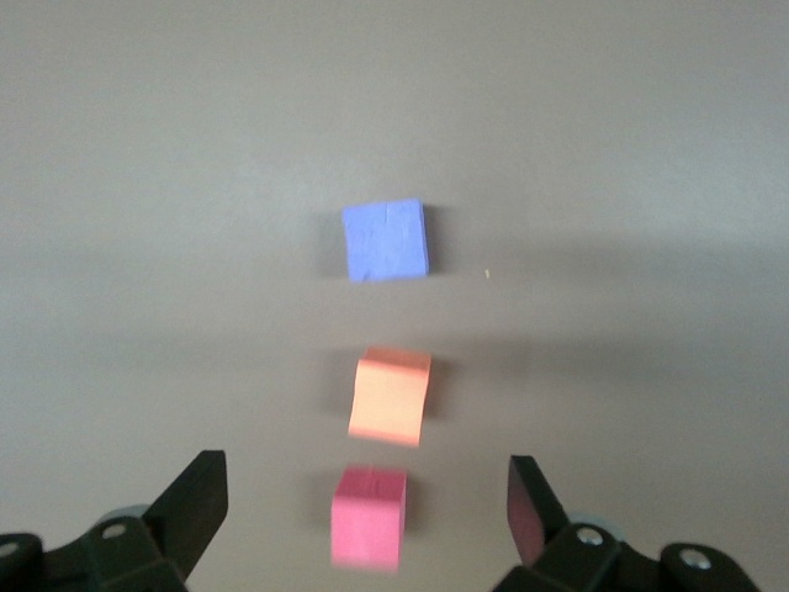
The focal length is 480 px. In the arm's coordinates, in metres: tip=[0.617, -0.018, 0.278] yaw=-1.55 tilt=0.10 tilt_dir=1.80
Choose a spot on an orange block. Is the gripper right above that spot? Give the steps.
Orange block: pixel (392, 376)
Spot straight below the gripper: (418, 335)
Error right in the picture ≈ -0.017 m
Error up in the picture ≈ -0.023 m
Picture right, in the arm's axes = (cos(yaw), sin(yaw)) = (cos(-1.55), sin(-1.55)) = (0.021, -1.000)
Picture up, in the arm's axes = (-sin(yaw), cos(yaw)) = (1.000, 0.021)
Move = error right · picture right + error up · picture up = -0.017 · (0.021, -1.000) + (-0.023) · (1.000, 0.021) = (-0.023, 0.017) m
New position = tip + move = (0.617, -0.018) + (-0.023, 0.017) = (0.594, -0.001) m
Distance to move = √((-0.023)² + 0.017²) = 0.029 m
Lined up (within 0.02 m)? 0.029 ≥ 0.02, so no
